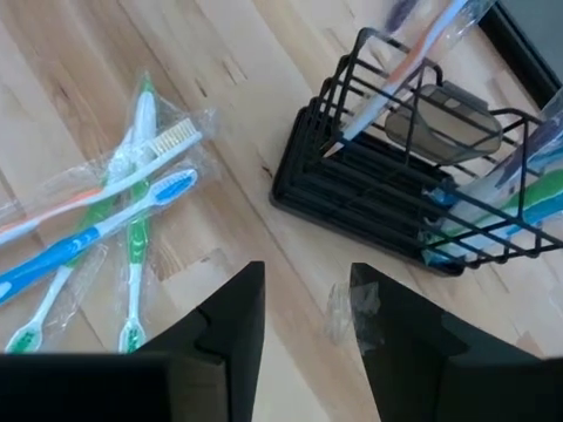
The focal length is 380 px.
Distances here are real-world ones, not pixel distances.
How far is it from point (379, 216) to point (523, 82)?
0.842ft

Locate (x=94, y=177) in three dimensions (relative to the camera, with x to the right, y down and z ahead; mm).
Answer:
(-117, -21, 235)

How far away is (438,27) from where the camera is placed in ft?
0.588

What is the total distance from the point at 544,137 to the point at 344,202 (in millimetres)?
119

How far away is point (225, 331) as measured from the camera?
0.218 feet

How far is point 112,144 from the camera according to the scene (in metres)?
0.244

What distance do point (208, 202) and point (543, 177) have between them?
7.61 inches

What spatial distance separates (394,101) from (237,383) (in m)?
0.171

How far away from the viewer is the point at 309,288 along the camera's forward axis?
0.260m

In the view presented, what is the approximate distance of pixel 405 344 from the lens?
7.0cm

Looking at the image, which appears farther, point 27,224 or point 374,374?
point 27,224

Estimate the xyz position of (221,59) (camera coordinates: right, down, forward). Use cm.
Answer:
(-4.6, -11.5, 28.9)

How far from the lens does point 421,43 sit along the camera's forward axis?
18.6 cm

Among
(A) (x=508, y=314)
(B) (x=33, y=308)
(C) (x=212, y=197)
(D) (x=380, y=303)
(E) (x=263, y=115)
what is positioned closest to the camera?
(D) (x=380, y=303)

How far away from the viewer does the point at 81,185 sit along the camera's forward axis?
23.1 centimetres

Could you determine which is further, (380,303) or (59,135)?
(59,135)

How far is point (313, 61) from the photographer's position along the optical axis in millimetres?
317

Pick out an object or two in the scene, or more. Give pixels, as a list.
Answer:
- black wire holder (426,176)
